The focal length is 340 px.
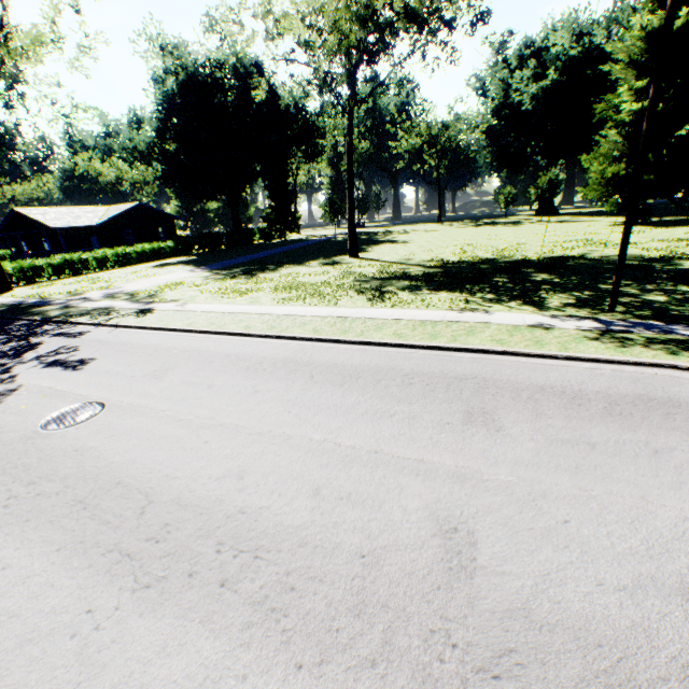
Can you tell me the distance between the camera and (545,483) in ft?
14.9

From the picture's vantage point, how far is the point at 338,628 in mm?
3191

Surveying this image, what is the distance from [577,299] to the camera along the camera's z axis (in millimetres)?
12148

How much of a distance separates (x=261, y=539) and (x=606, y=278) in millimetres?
16943

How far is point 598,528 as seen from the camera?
153 inches

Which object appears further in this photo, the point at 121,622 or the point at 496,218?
the point at 496,218

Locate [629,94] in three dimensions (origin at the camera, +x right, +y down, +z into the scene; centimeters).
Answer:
(2596, -2282, 3141)

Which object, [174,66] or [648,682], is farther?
[174,66]

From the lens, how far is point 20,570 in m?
4.03

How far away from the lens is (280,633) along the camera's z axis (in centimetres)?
319

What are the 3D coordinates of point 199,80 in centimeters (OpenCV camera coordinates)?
(-1556, -2841, 3703)

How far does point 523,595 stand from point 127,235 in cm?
6338

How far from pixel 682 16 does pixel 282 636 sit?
47.8 m

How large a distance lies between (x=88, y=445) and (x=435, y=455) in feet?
20.1

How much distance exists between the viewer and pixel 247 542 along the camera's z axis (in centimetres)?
412

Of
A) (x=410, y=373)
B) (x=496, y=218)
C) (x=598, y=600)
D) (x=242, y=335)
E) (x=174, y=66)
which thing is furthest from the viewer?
(x=496, y=218)

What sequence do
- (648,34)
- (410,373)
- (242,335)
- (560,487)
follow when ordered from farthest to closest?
(648,34) → (242,335) → (410,373) → (560,487)

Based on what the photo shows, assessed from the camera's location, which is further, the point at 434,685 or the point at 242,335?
the point at 242,335

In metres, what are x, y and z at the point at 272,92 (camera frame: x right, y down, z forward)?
(-8.90, -31.40, 42.84)

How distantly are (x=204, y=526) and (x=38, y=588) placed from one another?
5.70 ft

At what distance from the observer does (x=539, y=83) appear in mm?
45094

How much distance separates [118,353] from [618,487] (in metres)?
12.5

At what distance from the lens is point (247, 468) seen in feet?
17.5
